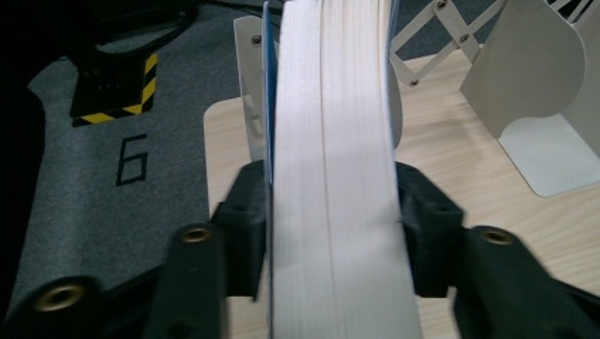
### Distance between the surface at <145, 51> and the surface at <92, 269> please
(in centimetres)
94.3 cm

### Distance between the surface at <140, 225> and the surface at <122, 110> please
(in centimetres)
50.7 cm

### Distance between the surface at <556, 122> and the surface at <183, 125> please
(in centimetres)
112.5 cm

